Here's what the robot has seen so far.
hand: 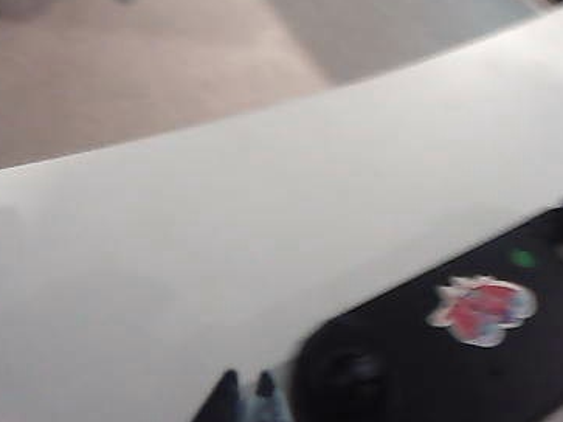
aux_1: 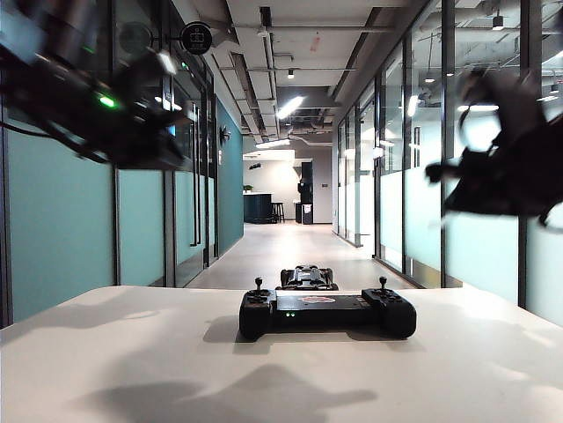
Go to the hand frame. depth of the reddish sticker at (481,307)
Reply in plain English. Its depth is about 33cm.
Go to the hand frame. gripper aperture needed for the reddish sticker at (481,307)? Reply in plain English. About 4cm across.
